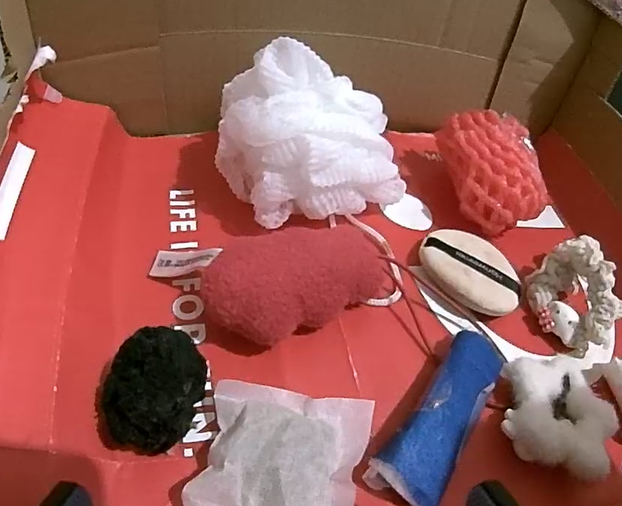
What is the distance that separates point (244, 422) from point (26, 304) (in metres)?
0.09

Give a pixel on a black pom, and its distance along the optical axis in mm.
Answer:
(150,390), 127 mm

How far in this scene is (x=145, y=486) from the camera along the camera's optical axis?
132mm

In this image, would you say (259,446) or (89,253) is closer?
(259,446)

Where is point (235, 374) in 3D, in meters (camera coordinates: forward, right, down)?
(0.167, -0.029, 0.045)

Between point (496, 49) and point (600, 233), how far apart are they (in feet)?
0.45

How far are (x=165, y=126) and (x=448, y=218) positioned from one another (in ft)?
0.57

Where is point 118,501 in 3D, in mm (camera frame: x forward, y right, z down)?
(126, -64, 80)

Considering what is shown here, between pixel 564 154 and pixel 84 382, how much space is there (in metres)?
0.34

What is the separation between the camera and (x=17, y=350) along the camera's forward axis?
13.6cm

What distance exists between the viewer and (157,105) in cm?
25.3

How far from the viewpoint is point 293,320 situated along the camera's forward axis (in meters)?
0.17

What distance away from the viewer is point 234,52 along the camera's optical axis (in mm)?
241

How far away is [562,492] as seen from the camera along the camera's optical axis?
0.491 feet

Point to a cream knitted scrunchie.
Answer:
(584,293)

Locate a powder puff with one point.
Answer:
(472, 281)

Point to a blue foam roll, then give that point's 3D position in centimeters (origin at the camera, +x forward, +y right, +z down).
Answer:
(442, 420), at (14.7, 4.6, 5.6)

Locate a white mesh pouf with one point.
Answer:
[307, 135]

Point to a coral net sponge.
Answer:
[494, 173]

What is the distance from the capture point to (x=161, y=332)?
0.458 ft

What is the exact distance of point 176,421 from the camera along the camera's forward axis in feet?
0.42

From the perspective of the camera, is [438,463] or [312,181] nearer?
[438,463]

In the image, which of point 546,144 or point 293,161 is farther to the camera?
point 546,144
